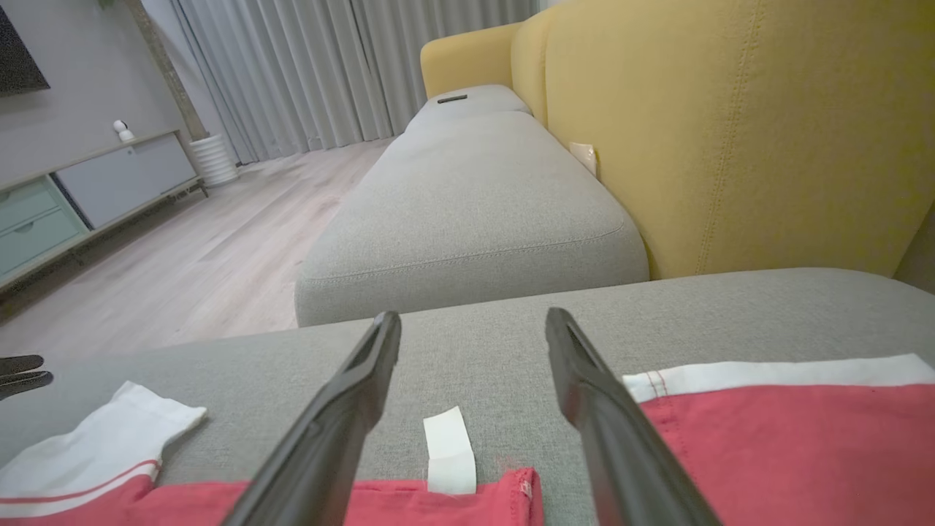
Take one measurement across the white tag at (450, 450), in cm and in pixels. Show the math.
Real span ≈ 2.6 cm
Opposite edges: (428, 452), (472, 449)
Span in the image = √((472 − 428)² + (452 − 449)²) = 44 px
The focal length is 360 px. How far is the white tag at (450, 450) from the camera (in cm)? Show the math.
Distance from the camera = focal length × real span ÷ span in the image = 360 × 2.6 ÷ 44 = 21.3 cm
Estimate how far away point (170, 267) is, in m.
1.608
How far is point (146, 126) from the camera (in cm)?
256.1
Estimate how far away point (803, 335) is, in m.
0.252
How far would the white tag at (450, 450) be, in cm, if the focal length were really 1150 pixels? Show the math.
Distance from the camera = focal length × real span ÷ span in the image = 1150 × 2.6 ÷ 44 = 68.0 cm
